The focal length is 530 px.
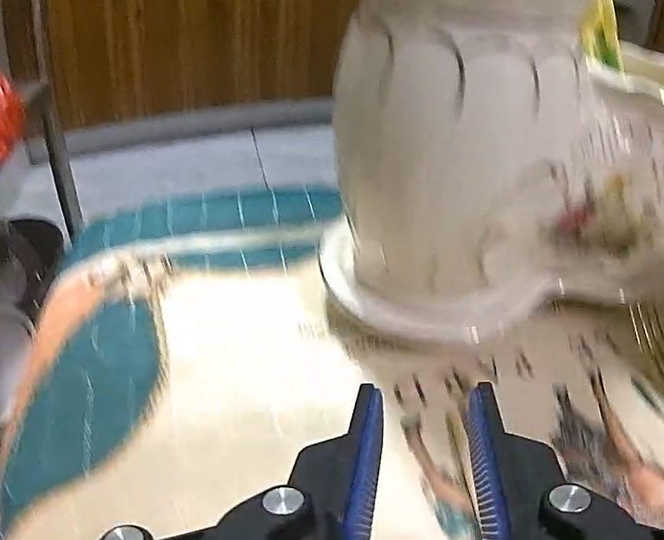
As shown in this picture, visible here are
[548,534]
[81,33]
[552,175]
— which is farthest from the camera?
[81,33]

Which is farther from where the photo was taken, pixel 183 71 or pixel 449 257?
pixel 183 71

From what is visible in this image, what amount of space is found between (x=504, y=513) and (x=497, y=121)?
0.112m

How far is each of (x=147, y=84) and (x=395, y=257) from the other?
1.506 meters

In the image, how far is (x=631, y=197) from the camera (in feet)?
0.593

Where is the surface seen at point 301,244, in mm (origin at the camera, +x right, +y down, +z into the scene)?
(-16, -13, 267)

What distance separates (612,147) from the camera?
0.564 ft

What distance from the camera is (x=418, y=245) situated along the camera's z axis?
0.594 feet

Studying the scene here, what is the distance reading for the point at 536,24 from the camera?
0.437 ft

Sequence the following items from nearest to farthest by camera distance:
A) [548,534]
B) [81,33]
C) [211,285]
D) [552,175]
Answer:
1. [548,534]
2. [552,175]
3. [211,285]
4. [81,33]

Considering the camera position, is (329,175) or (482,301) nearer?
(482,301)

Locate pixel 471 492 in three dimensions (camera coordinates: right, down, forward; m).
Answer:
(0.045, 0.076, 0.161)

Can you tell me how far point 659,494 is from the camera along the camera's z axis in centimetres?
15.1

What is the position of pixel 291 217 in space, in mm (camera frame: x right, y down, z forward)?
(-22, -28, 278)

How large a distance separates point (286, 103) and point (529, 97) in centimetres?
155.9

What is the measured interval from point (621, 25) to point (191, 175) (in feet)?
3.757

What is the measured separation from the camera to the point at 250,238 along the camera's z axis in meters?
0.266

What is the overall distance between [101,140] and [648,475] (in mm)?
1686

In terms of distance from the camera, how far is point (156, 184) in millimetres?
1391

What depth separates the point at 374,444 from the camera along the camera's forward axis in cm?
10.0

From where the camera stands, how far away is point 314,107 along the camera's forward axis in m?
1.643

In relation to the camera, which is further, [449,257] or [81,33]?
[81,33]

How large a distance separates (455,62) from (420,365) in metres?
0.121
